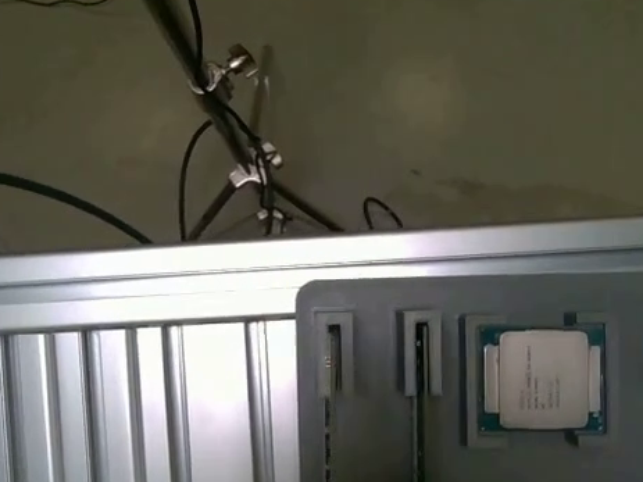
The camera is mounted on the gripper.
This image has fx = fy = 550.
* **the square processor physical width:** 5.1 centimetres.
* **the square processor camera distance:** 23.3 centimetres.
